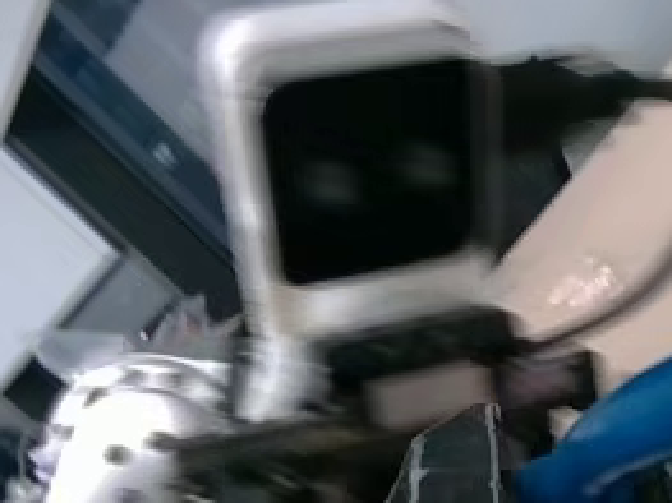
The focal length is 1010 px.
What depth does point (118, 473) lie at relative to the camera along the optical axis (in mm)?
247

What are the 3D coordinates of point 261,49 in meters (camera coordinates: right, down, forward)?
(-0.012, -0.034, 0.174)

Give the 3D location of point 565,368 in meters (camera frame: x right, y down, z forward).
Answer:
(0.040, 0.021, 0.171)

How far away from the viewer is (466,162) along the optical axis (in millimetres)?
178

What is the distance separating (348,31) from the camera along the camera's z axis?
173 mm

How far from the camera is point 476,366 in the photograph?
0.168 metres

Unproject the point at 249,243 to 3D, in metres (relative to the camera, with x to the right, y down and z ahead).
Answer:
(-0.015, -0.001, 0.187)

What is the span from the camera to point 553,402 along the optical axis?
0.552ft

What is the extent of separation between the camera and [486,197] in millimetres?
183

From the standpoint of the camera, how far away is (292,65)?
0.173m

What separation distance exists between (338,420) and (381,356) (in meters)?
0.013

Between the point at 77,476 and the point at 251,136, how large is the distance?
0.114 meters

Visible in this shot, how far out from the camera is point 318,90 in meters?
0.174

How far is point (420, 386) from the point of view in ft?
0.557
